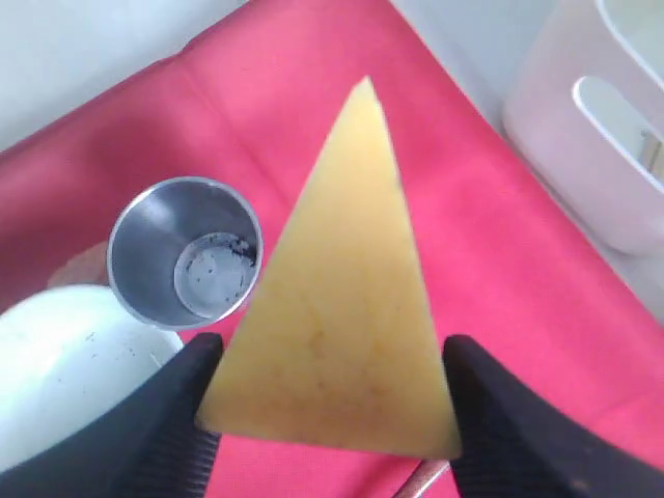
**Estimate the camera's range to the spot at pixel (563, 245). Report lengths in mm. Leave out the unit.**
333

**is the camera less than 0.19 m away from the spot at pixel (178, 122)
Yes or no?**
No.

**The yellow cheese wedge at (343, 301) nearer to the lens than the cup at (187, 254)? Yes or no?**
Yes.

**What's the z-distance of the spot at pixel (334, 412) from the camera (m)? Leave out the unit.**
0.086

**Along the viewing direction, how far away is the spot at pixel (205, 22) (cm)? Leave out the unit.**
37.9

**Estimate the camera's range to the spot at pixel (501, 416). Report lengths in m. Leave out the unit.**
0.083

